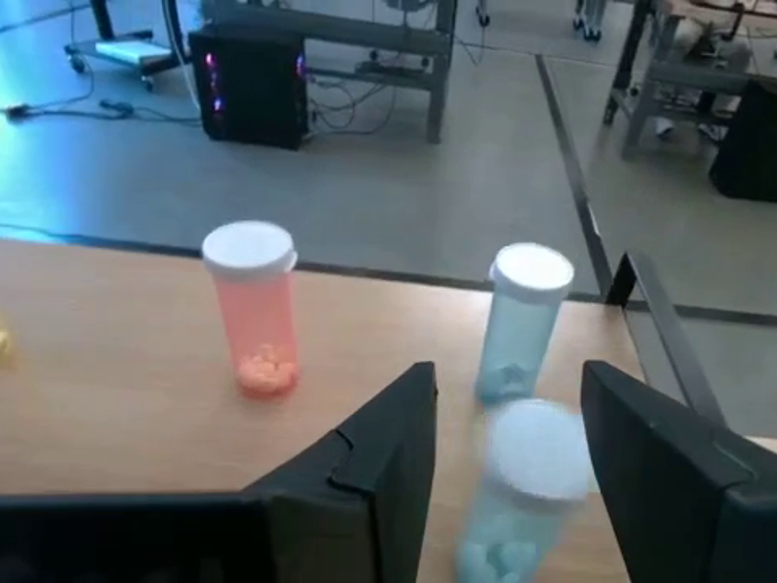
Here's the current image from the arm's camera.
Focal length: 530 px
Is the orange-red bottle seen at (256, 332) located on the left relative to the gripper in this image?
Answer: Yes.
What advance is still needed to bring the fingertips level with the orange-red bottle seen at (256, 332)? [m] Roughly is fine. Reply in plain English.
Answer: Looking down the gripper's axis, the fingertips are behind the orange-red bottle seen at (256, 332) by 0.06 m.
